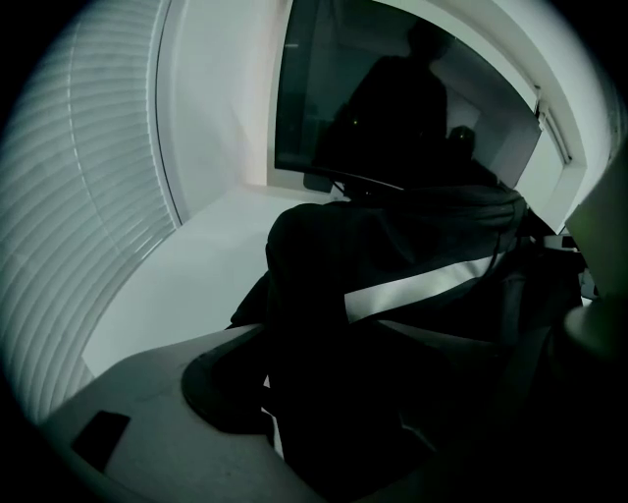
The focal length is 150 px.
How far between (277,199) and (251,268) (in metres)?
0.225

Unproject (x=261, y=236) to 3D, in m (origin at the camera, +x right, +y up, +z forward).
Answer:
(-0.108, 0.030, 0.283)

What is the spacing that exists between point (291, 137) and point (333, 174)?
112 mm

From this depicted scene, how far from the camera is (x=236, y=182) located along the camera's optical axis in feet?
1.496

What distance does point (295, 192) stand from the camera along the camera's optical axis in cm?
42.7

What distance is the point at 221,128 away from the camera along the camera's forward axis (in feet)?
0.986

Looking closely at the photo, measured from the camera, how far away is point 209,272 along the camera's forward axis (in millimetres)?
218

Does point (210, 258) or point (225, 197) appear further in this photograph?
point (225, 197)

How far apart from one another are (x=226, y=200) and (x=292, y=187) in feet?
0.671

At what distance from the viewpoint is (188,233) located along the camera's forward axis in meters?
0.275

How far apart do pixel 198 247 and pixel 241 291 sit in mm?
148

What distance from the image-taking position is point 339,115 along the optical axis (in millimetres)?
207

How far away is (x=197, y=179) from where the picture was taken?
11.70 inches

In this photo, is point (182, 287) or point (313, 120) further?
point (313, 120)

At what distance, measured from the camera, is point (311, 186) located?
1.390 feet

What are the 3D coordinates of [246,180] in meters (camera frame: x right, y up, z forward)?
(-0.265, 0.272, 0.506)

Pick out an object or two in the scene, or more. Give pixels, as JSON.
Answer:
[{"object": "backpack", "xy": [412, 255]}]

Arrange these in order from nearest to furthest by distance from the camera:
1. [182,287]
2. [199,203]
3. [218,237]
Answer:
[182,287] → [218,237] → [199,203]
